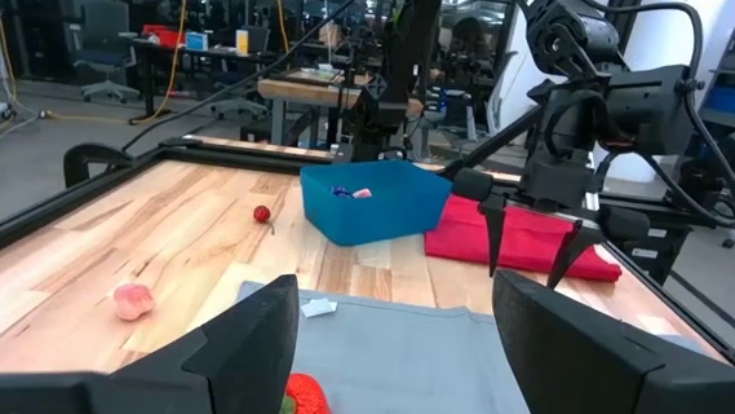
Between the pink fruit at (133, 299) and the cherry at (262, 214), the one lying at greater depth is the cherry.
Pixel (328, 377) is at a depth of 12.4 in.
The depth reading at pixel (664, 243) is 30.6 in.
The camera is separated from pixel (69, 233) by 18.2 in.
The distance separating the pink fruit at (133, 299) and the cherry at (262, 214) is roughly 9.0 in.
